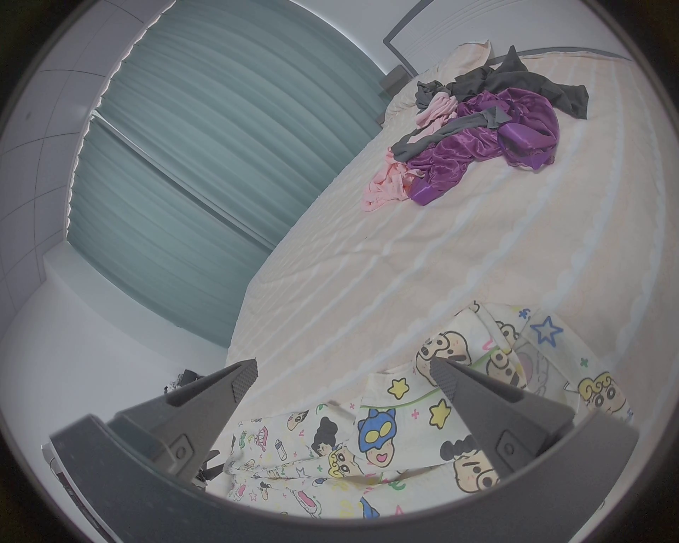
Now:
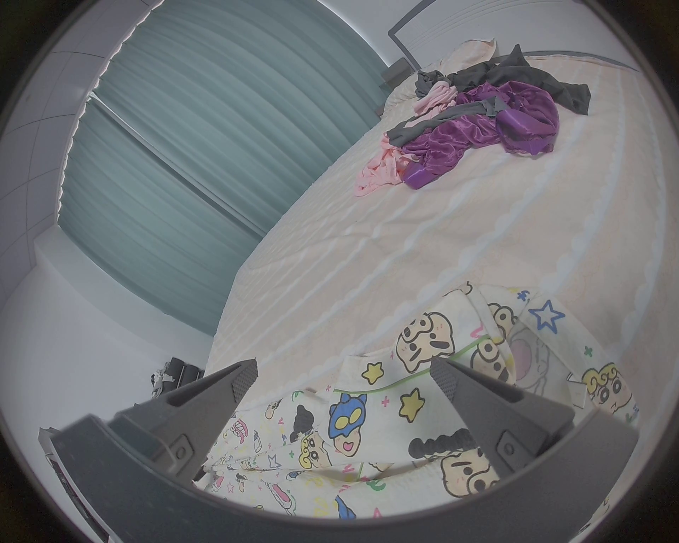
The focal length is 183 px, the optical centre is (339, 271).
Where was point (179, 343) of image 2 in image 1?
[192, 356]
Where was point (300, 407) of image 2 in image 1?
[325, 419]
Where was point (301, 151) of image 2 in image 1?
[306, 164]
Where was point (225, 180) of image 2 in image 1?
[232, 195]
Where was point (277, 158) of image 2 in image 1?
[282, 171]
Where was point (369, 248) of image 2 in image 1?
[380, 266]
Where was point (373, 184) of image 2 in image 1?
[381, 199]
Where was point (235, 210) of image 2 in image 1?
[243, 224]
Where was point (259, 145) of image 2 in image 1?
[264, 159]
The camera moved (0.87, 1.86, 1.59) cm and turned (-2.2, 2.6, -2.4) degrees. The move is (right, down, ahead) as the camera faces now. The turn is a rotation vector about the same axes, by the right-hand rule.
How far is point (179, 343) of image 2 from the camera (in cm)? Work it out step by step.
Match in image 1: (192, 356)
Lens distortion: too large to triangulate
Estimated depth ~ 161.4 cm
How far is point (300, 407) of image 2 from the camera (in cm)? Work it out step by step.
Match in image 1: (325, 419)
Lens distortion: too large to triangulate
Estimated depth ~ 18.4 cm
